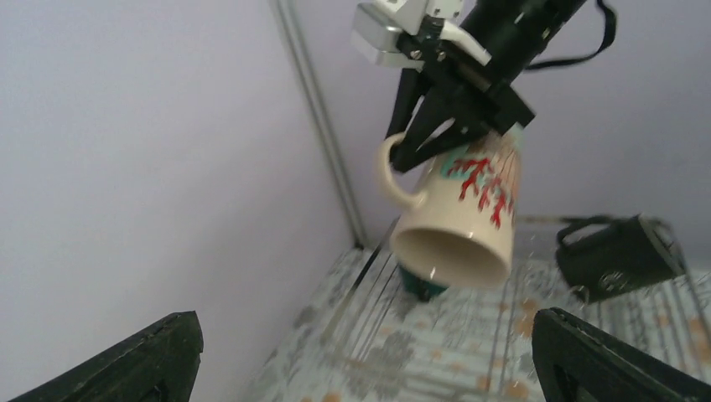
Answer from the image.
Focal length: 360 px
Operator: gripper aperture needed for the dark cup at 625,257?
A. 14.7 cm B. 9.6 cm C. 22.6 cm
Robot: B
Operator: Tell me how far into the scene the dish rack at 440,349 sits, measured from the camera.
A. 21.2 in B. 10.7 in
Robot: A
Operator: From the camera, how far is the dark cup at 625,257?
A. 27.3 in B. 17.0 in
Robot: B
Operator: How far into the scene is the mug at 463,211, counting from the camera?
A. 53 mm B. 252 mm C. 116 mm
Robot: B
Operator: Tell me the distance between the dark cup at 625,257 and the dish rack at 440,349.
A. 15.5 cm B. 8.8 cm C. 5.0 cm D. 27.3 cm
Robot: D
